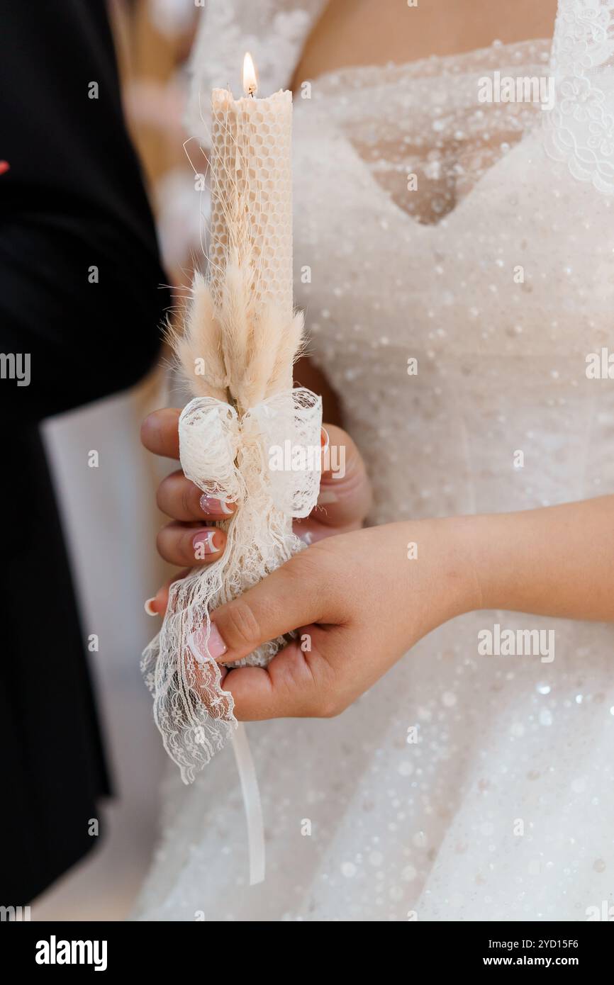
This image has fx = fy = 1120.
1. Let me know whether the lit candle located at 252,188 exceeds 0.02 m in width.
Yes.
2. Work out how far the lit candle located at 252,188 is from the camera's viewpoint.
It's 0.656 m away.
